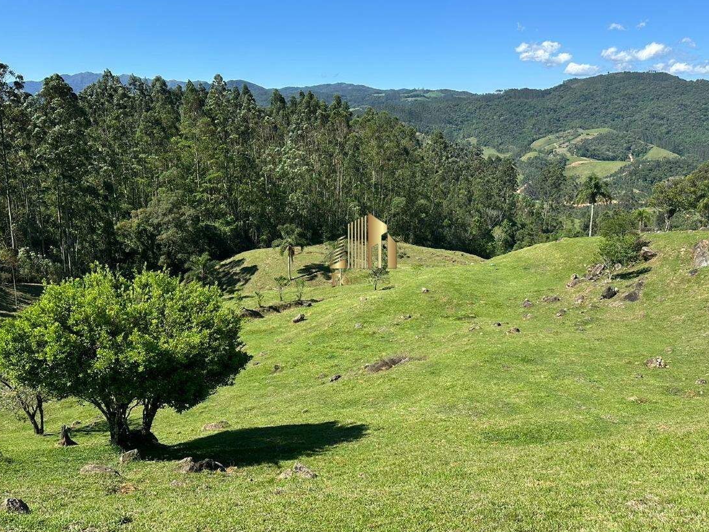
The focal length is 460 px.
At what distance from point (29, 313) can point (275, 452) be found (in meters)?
18.4

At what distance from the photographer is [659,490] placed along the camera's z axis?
18478 millimetres

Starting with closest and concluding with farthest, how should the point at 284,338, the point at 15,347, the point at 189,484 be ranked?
the point at 189,484, the point at 15,347, the point at 284,338

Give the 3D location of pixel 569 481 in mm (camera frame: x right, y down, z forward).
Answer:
(9868, 9900, 21004)

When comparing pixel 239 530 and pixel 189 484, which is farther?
pixel 189 484

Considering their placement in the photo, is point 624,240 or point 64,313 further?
point 624,240

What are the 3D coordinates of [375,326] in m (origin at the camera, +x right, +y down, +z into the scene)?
(3.12, 9.10, 68.24)

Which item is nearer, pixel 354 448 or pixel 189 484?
pixel 189 484

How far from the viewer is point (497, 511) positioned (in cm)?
1813

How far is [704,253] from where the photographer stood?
6536 centimetres

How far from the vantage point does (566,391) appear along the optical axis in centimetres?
3881

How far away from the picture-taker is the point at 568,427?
31293mm

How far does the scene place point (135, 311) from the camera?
3180 cm

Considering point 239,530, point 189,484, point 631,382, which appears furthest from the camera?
point 631,382

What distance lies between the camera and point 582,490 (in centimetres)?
1947

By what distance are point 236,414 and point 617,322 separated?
48.4 meters

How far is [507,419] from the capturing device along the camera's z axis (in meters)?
33.9

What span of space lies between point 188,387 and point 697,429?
104 feet

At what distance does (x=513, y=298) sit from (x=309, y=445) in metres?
54.1

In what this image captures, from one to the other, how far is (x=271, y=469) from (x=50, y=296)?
734 inches

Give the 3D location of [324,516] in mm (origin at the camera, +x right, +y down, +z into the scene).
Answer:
(-1229, 10292, 18998)

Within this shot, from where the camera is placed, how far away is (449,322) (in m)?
67.5

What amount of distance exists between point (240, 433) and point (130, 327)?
42.3 ft
